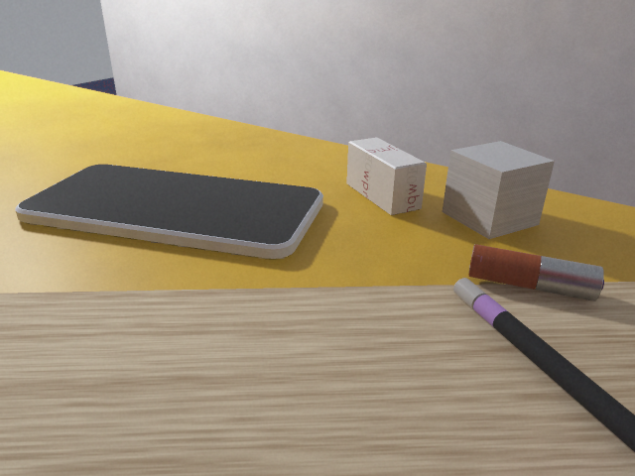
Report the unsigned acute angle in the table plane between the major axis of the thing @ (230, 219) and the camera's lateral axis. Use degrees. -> 15°
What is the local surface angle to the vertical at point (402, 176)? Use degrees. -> 0°
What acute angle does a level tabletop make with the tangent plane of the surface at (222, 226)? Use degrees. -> 0°
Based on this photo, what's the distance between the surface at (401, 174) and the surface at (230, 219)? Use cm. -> 9.2 cm
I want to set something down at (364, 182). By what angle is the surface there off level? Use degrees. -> 90°
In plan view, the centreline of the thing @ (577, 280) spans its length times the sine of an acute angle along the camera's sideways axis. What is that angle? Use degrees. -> 70°
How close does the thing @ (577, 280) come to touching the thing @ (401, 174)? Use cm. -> 6.3 cm
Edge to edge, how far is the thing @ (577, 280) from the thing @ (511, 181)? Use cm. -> 3.5 cm
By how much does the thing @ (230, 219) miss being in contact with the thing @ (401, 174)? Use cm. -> 2.7 cm
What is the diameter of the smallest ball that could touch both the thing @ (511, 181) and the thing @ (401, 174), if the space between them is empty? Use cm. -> 1.1 cm
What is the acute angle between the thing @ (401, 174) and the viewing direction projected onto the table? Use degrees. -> 26°
